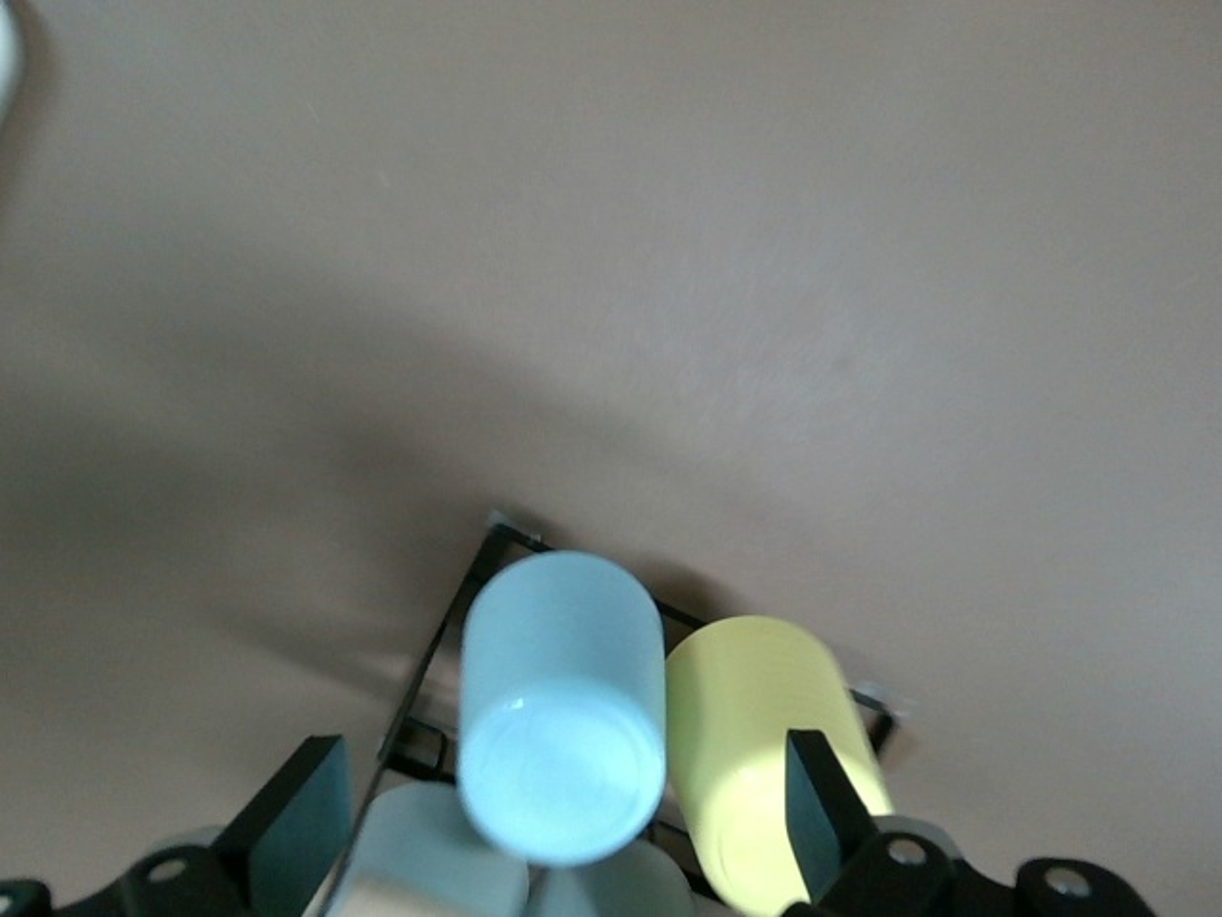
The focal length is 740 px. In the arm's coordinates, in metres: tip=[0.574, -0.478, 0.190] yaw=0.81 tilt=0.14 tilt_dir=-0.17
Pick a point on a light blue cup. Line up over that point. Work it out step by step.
Light blue cup: at (564, 702)
Spot straight below the gripper: (566, 609)
Error right in the picture ≈ -0.002 m
Error up in the picture ≈ -0.016 m
Picture right, in the arm's axes = (cos(yaw), sin(yaw)) = (cos(0.81), sin(0.81)) = (0.689, 0.724)
Picture up, in the arm's axes = (-sin(yaw), cos(yaw)) = (-0.724, 0.689)
Move = error right × picture right + error up × picture up = -0.002 × (0.689, 0.724) + (-0.016) × (-0.724, 0.689) = (0.010, -0.012) m
Target = tip + move = (0.574, -0.478) + (0.010, -0.012) = (0.584, -0.490) m
Length of the move = √(0.010² + (-0.012)²) = 0.016 m
Lined up before the move (within 0.02 m)? 0.016 < 0.02, so yes
